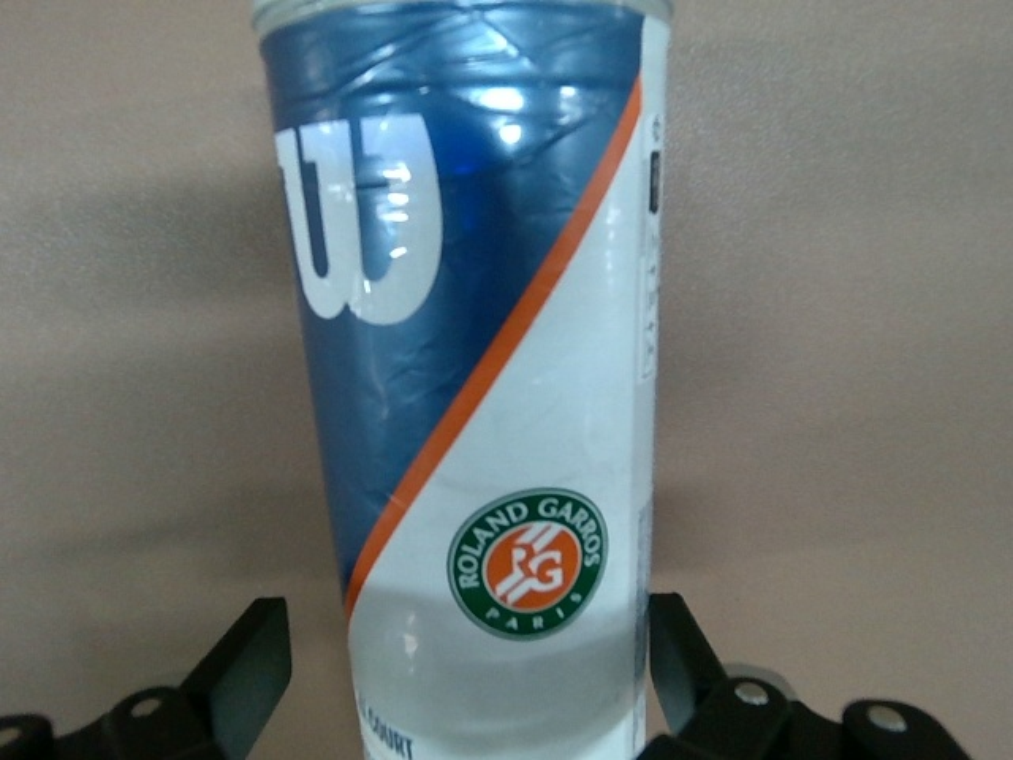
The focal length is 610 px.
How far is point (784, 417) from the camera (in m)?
0.17
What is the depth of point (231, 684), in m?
0.12
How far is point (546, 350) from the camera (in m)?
0.10
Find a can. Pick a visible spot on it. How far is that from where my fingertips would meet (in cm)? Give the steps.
Where the fingertips would meet: at (469, 605), depth ≈ 16.4 cm
Can: at (474, 363), depth ≈ 9.5 cm
Ahead = object depth - fingertip depth = 9.5 - 16.4 = -6.9 cm
Right of the fingertips ≈ 0.5 cm
Down from the fingertips ≈ -6.3 cm
Distance = √(ahead² + right² + down²) = √((-6.9)² + 0.5² + (-6.3)²) = 9.4 cm
